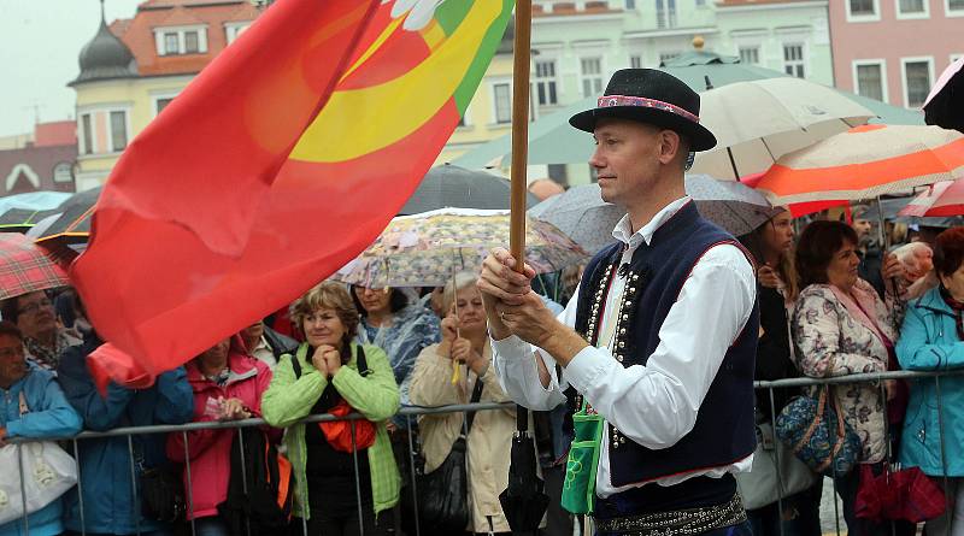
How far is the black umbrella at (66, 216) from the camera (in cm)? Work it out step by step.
Opposite edges: (34, 240), (101, 187)
Physical span ≈ 44.2 cm
Apparent span = √((101 - 34)² + (240 - 187)²) = 85 px
Focal length ≈ 1460 px
Distance from the camera = focal length × physical span / apparent span = 1460 × 44.2 / 85 = 759.2 cm
